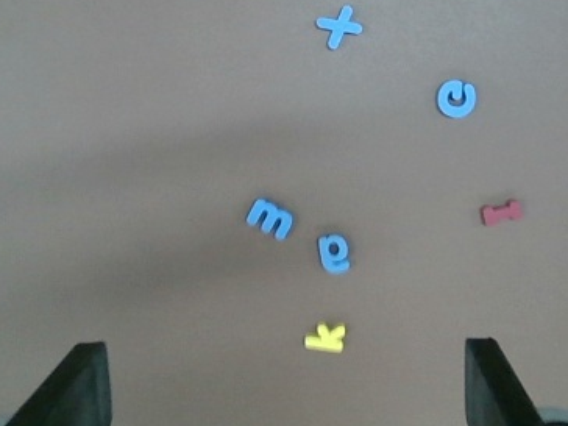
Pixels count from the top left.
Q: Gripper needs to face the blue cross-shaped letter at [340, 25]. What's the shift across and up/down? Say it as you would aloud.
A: right: twenty-five millimetres, up: one hundred five millimetres
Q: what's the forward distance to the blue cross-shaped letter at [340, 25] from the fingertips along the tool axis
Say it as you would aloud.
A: three hundred fifty-four millimetres
